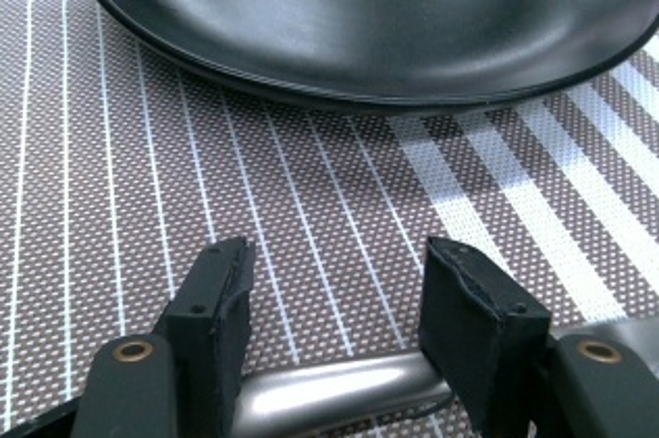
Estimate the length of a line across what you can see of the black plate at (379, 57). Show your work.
True size ≈ 13.0 cm
Opposite edges: (167, 57), (626, 57)
Apparent size = 626 - 167 = 459 px
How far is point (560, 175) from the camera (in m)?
0.14
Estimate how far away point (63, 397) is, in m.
0.10
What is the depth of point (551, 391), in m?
0.06
